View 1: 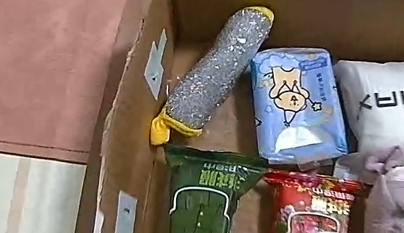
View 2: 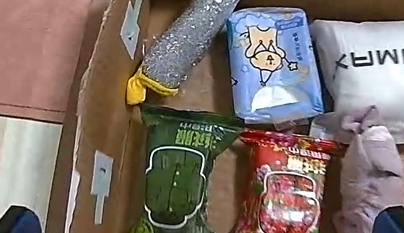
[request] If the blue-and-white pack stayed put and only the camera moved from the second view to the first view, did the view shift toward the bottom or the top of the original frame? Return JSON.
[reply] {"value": "the top"}
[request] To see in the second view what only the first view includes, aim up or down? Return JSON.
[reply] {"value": "up"}
